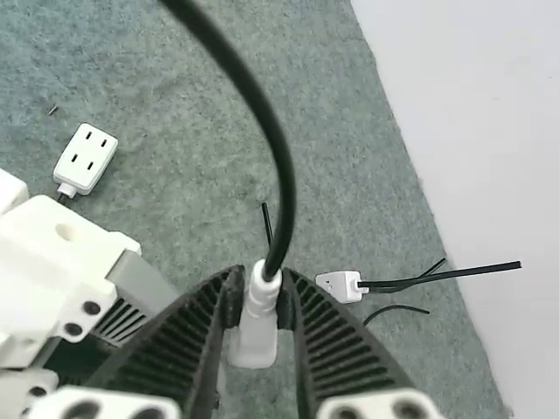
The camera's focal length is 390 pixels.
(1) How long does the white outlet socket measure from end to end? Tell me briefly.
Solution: I'd say 2.3 inches.
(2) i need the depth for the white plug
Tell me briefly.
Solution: Its depth is about 5.2 inches.
